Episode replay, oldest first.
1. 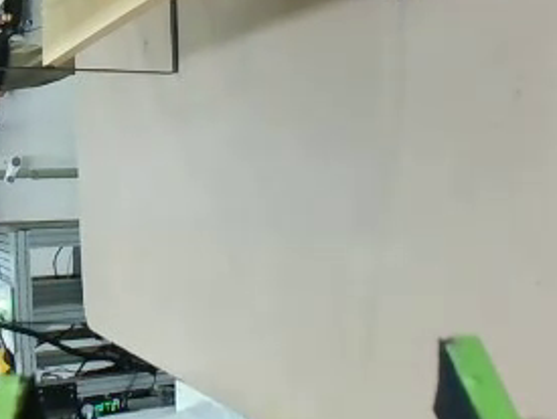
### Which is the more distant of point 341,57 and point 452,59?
point 341,57

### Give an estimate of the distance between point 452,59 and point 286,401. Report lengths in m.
0.364

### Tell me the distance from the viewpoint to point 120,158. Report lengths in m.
1.013

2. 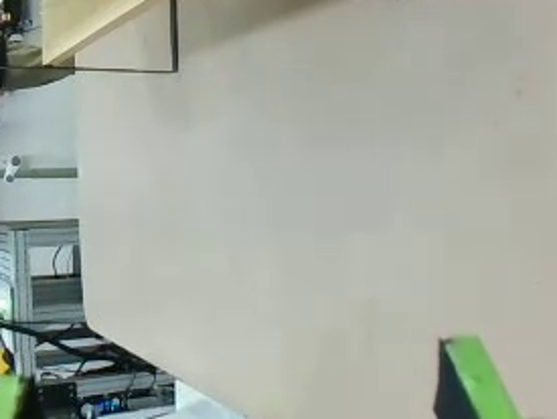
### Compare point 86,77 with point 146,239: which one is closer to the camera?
point 146,239

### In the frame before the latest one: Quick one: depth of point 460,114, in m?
0.473

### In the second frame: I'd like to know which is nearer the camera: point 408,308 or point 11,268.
point 408,308

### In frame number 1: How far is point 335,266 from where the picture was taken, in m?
0.603

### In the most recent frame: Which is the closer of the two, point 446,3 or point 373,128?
point 446,3

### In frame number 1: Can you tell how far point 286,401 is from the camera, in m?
0.676

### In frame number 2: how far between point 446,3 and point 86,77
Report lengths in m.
0.776

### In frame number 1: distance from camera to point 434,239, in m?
0.502

